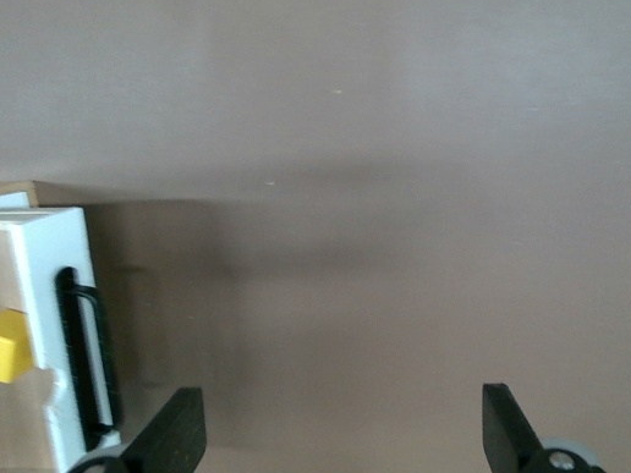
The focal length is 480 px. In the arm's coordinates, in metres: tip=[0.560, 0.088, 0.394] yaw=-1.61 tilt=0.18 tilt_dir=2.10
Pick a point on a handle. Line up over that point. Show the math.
Handle: pixel (71, 291)
Where the gripper would land: (413, 200)
Error right in the image ≈ -0.328 m
Error up in the image ≈ -0.071 m
Image right, in the arm's axes = (cos(yaw), sin(yaw)) = (cos(-1.61), sin(-1.61)) = (-0.039, -0.999)
Image up, in the arm's axes = (-sin(yaw), cos(yaw)) = (0.999, -0.039)
Move = error right × image right + error up × image up = -0.328 × (-0.039, -0.999) + (-0.071) × (0.999, -0.039) = (-0.058, 0.330) m
New position = tip + move = (0.560, 0.088) + (-0.058, 0.330) = (0.502, 0.418) m
Length of the move = √((-0.058)² + 0.330²) = 0.335 m
Lined up to begin with (within 0.02 m)? 0.335 ≥ 0.02, so no
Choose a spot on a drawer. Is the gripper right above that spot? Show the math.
Drawer: pixel (44, 264)
Where the gripper would land: (413, 200)
Error right in the image ≈ -0.351 m
Error up in the image ≈ -0.043 m
Image right, in the arm's axes = (cos(yaw), sin(yaw)) = (cos(-1.61), sin(-1.61)) = (-0.039, -0.999)
Image up, in the arm's axes = (-sin(yaw), cos(yaw)) = (0.999, -0.039)
Move = error right × image right + error up × image up = -0.351 × (-0.039, -0.999) + (-0.043) × (0.999, -0.039) = (-0.029, 0.352) m
New position = tip + move = (0.560, 0.088) + (-0.029, 0.352) = (0.531, 0.440) m
Length of the move = √((-0.029)² + 0.352²) = 0.353 m
Lined up (within 0.02 m)? 0.353 ≥ 0.02, so no
